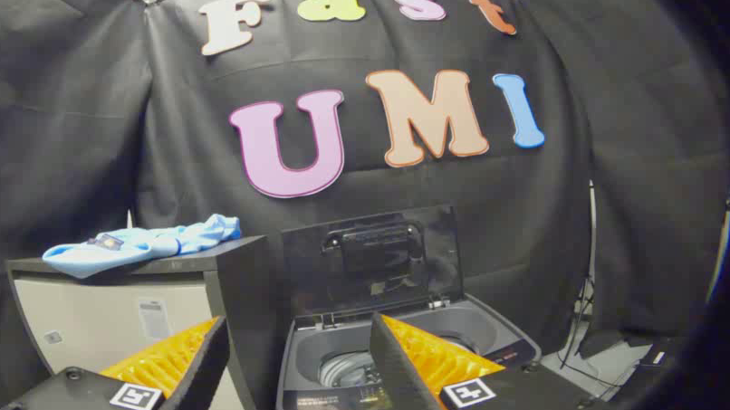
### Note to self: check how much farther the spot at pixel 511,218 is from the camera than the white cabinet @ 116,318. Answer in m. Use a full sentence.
The spot at pixel 511,218 sits deeper in the scene than the white cabinet @ 116,318, by 0.587 m.

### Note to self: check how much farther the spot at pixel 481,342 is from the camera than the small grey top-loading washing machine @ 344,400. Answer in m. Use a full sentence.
The spot at pixel 481,342 sits deeper in the scene than the small grey top-loading washing machine @ 344,400, by 0.142 m.

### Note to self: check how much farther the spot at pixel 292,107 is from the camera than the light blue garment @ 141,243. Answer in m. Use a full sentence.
The spot at pixel 292,107 sits deeper in the scene than the light blue garment @ 141,243, by 0.496 m.

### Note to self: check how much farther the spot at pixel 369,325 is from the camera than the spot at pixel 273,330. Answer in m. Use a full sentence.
The spot at pixel 369,325 sits deeper in the scene than the spot at pixel 273,330, by 0.084 m.

